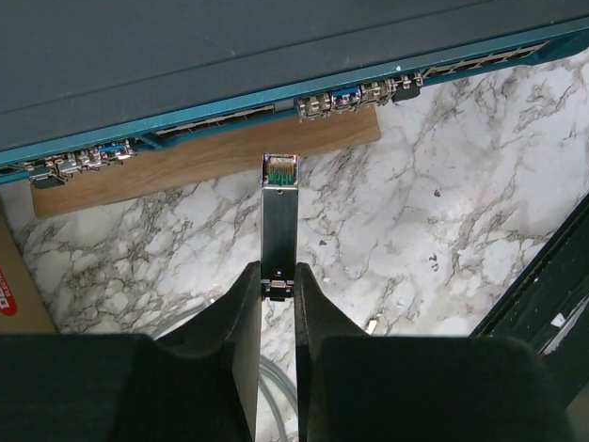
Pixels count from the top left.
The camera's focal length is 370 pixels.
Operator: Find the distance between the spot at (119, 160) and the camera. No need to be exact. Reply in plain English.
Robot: The spot at (119, 160) lies at roughly 18 cm from the camera.
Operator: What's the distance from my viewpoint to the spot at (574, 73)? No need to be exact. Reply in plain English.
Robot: The spot at (574, 73) has a depth from the camera of 45 cm.
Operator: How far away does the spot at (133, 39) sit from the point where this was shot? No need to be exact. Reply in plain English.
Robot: The spot at (133, 39) appears at a camera distance of 16 cm.
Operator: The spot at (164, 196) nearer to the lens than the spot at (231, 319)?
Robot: No
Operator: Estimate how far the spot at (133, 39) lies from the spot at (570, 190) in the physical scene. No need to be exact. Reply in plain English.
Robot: Measured point to point, the spot at (570, 190) and the spot at (133, 39) are 50 cm apart.
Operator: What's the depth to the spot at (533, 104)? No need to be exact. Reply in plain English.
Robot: The camera sees the spot at (533, 104) at a depth of 45 cm.
